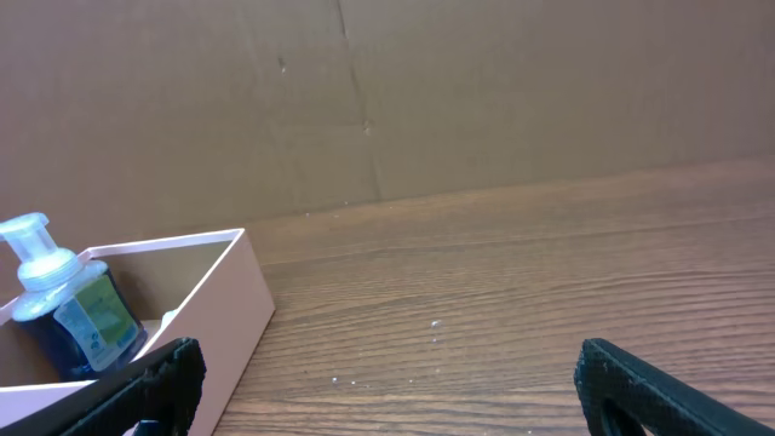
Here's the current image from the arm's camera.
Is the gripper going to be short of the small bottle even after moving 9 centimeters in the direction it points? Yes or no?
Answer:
yes
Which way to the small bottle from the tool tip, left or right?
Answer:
left
